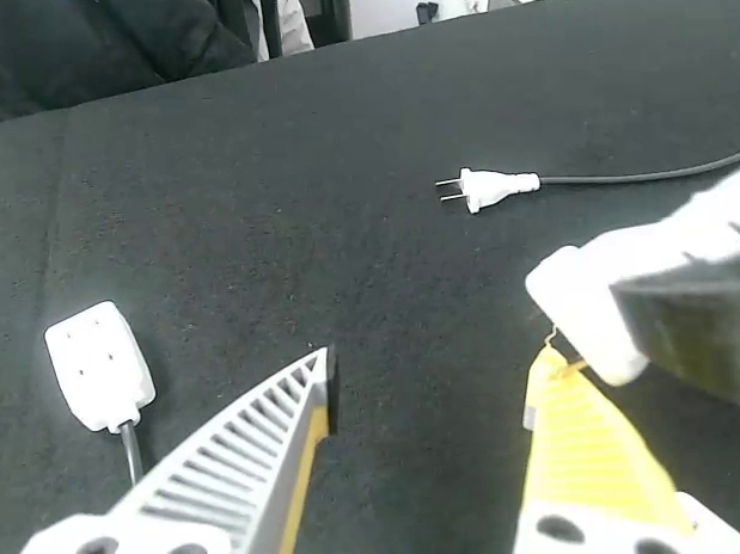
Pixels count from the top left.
(1) Which is closest to the camera between the held connector at (586, 308) and the loose two-prong plug at (490, 186)?
Solution: Comparing the held connector at (586, 308) and the loose two-prong plug at (490, 186), the smaller distance from the camera belongs to the held connector.
(2) Could you estimate how far the white outlet socket at (97, 364) is from the camera?
Solution: The image puts the white outlet socket at (97, 364) at a depth of 22 centimeters.
(3) Depth of the spot at (152, 296) from the viewer?
Solution: From the lens, the spot at (152, 296) is about 27 centimeters away.
(4) Guess how far the spot at (691, 542) is from the lens.
Solution: The depth of the spot at (691, 542) is 7 centimeters.
(5) Compare the spot at (55, 235) with the spot at (422, 369): which one is closer to the camera?
Solution: For the spot at (55, 235) versus the spot at (422, 369), closer to the camera is the spot at (422, 369).
(6) Length of the straight line joining the spot at (422, 369) and the white outlet socket at (97, 364)?
Solution: As the crow flies, the spot at (422, 369) to the white outlet socket at (97, 364) is 13 centimeters.
(7) Check if the spot at (506, 493) is closer to camera than the spot at (703, 164).
Solution: Yes
(8) Does the spot at (251, 72) fall at a range of less than 30 centimeters from the camera?
Solution: No
